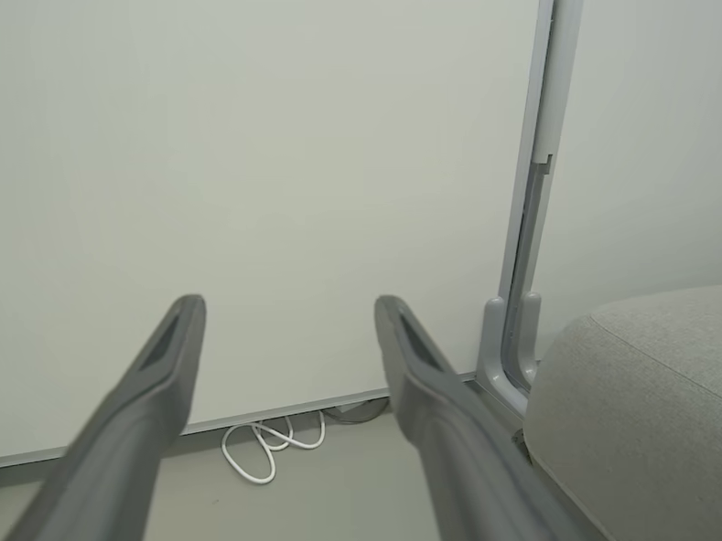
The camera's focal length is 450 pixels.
I want the one farther from the camera, the spot at (581,346) or the spot at (569,11). the spot at (569,11)
How far is the spot at (178,522) from me, looking through this camera? [inches] around 25.7 inches
Tell me the distance from the viewpoint to the spot at (347,328). [inches] around 31.1 inches
What depth would a depth sensor at the camera report for the spot at (93,113)? [inches] around 21.3 inches
please estimate depth for the spot at (300,464)
[inches] around 30.6 inches
